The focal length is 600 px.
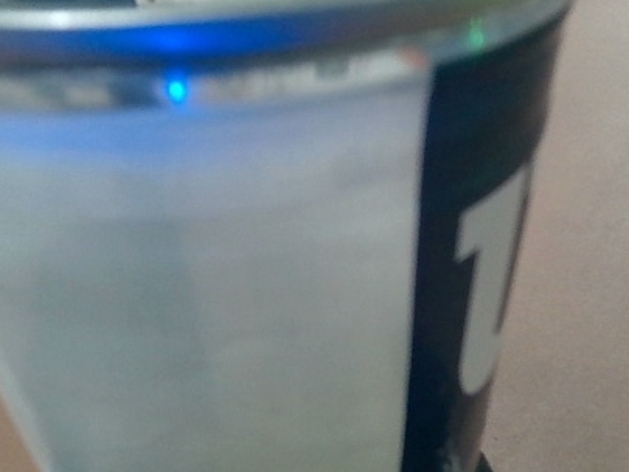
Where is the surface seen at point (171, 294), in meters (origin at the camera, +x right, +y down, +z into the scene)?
(-0.017, 0.007, 0.072)

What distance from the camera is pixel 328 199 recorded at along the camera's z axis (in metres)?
0.075

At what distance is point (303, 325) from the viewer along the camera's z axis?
7.8 centimetres

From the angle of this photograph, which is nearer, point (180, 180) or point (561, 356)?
point (180, 180)

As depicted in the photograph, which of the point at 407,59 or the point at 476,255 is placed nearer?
the point at 407,59

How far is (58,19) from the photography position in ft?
0.210

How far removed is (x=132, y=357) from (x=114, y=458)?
0.020 meters

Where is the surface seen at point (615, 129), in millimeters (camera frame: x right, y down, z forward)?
(230, -81, 457)

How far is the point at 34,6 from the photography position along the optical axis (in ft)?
0.442

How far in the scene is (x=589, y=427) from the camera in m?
0.250

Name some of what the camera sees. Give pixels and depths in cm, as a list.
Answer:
- can (243, 286): 7.3 cm

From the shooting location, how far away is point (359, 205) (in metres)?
0.077

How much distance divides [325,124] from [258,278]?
20mm

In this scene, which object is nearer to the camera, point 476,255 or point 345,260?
point 345,260

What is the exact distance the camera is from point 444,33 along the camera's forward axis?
0.305 feet

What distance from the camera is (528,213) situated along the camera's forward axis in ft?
1.228

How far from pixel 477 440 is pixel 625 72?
0.495 m

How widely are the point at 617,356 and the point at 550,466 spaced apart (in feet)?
0.247
